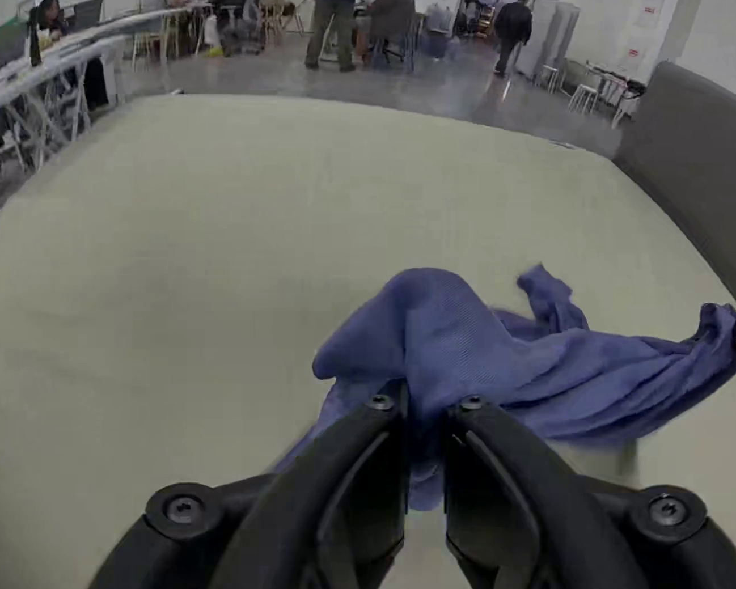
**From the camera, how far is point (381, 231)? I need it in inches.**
21.4 in

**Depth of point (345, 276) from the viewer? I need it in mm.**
470 mm

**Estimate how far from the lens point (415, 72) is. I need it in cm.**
351.4 cm

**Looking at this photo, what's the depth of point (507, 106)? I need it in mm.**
3134 mm

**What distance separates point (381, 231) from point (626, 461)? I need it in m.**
0.517 m

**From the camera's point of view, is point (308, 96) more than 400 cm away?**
no

